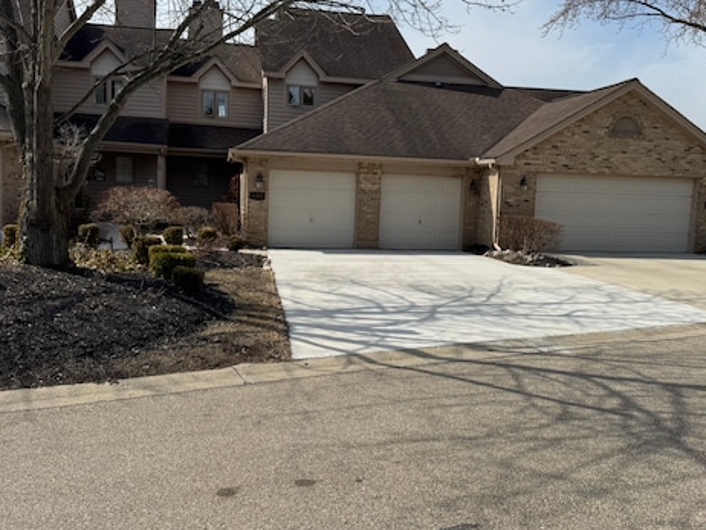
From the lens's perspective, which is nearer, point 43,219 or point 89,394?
point 89,394

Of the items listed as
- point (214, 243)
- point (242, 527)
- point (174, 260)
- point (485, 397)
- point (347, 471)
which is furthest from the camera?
point (214, 243)

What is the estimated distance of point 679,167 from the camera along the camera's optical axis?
17883mm

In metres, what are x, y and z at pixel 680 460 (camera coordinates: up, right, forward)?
(-1.21, 2.04, 4.00)

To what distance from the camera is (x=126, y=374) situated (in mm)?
5877

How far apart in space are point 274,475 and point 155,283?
5.65 m

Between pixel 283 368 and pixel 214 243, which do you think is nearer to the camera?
pixel 283 368

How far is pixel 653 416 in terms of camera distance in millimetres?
4783

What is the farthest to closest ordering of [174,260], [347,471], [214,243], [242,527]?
[214,243], [174,260], [347,471], [242,527]

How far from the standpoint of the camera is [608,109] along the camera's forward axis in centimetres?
1739

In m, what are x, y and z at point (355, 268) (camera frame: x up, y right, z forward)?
(-0.06, 0.06, 13.70)

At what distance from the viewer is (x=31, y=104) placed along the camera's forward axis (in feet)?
31.4

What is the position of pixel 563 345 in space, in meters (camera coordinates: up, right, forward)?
(-0.88, 2.30, 7.07)

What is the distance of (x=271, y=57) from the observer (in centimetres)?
2378

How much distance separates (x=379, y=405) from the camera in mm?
5082

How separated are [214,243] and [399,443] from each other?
491 inches

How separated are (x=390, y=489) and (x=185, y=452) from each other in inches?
54.0

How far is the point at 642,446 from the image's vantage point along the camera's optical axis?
166 inches

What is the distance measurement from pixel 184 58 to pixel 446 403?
275 inches

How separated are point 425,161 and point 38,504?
15.2m

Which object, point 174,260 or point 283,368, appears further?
point 174,260

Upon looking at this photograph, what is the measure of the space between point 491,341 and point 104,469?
4.49 metres

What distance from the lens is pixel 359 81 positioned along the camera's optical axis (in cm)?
2420
